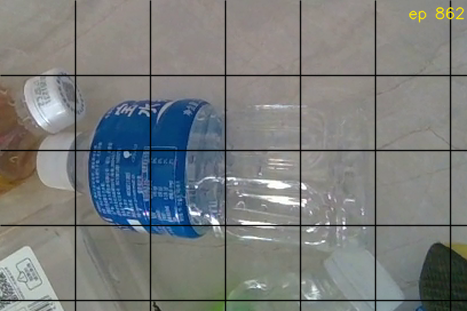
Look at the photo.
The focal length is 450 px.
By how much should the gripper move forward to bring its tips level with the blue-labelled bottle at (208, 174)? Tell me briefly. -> Around 0.085 m forward.
